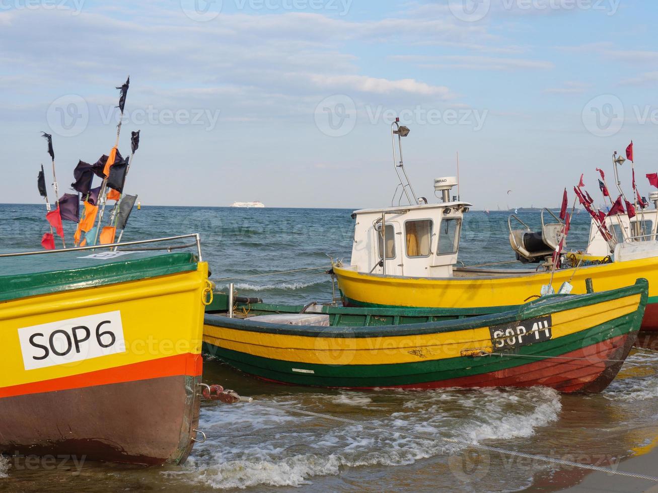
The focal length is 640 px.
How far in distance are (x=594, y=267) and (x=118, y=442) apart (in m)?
8.21

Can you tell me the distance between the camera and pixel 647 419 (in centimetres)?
766

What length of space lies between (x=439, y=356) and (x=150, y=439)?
155 inches

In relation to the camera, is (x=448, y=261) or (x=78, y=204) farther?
(x=448, y=261)

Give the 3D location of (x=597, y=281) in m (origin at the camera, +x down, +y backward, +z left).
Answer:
(0.59, -10.78, -4.52)

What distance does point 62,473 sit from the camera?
6.12 m

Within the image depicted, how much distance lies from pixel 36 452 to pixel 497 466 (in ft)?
14.4

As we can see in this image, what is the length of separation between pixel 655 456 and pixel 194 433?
4.53 meters

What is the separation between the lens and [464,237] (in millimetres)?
44562

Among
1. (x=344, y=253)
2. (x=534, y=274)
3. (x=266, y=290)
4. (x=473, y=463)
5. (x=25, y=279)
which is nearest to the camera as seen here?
(x=25, y=279)

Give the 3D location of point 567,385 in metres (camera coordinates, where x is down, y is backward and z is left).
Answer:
(1.87, -8.60, -3.21)

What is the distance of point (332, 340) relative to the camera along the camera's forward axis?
8.47 metres

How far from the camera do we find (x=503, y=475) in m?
5.96

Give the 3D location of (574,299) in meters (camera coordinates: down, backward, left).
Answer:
(0.66, -7.98, -3.07)

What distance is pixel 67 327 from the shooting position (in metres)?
5.40

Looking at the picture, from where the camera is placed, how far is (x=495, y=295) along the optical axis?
11102mm

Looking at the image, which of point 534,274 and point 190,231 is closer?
point 534,274

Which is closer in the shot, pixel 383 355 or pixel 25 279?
pixel 25 279

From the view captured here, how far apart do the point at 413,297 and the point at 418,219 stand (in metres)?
1.49

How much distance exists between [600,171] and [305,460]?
417 inches

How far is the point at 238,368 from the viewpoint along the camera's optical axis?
1009cm

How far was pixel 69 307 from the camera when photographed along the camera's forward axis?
534cm

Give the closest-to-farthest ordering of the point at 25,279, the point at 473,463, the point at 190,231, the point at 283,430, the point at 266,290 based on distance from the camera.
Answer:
the point at 25,279, the point at 473,463, the point at 283,430, the point at 266,290, the point at 190,231
